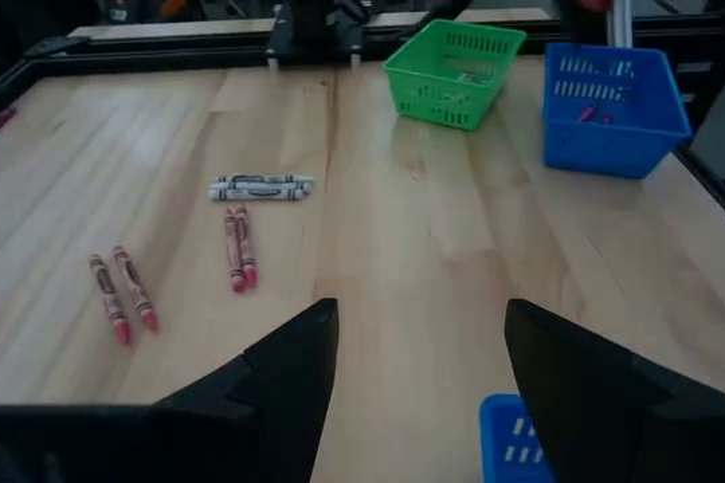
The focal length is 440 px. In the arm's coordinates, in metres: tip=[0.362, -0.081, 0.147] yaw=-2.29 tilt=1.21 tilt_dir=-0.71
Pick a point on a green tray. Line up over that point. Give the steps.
Green tray: at (439, 87)
Going straight down, the gripper lands: below the image
Offset right in the image ≈ 0.035 m
Offset up in the image ≈ 0.351 m
Image right, in the arm's axes = (cos(yaw), sin(yaw)) = (cos(-2.29), sin(-2.29)) = (-0.659, -0.752)
Image up, in the arm's axes = (-sin(yaw), cos(yaw)) = (0.752, -0.659)
Move = offset right × image right + offset up × image up = 0.035 × (-0.659, -0.752) + 0.351 × (0.752, -0.659) = (0.241, -0.258) m
Target = tip + move = (0.362, -0.081) + (0.241, -0.258) = (0.603, -0.339) m
Distance to move = √(0.241² + (-0.258)²) = 0.353 m
Already lined up (within 0.02 m)? 0.353 ≥ 0.02, so no
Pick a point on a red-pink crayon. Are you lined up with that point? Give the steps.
Red-pink crayon: at (124, 262)
Going straight down, the gripper lands: below the image
Offset right in the image ≈ -0.214 m
Offset up in the image ≈ 0.165 m
Image right, in the arm's axes = (cos(yaw), sin(yaw)) = (cos(-2.29), sin(-2.29)) = (-0.659, -0.752)
Image up, in the arm's axes = (-sin(yaw), cos(yaw)) = (0.752, -0.659)
Move = offset right × image right + offset up × image up = -0.214 × (-0.659, -0.752) + 0.165 × (0.752, -0.659) = (0.265, 0.052) m
Target = tip + move = (0.362, -0.081) + (0.265, 0.052) = (0.627, -0.029) m
Distance to move = √(0.265² + 0.052²) = 0.270 m
Lined up (within 0.02 m)? 0.270 ≥ 0.02, so no
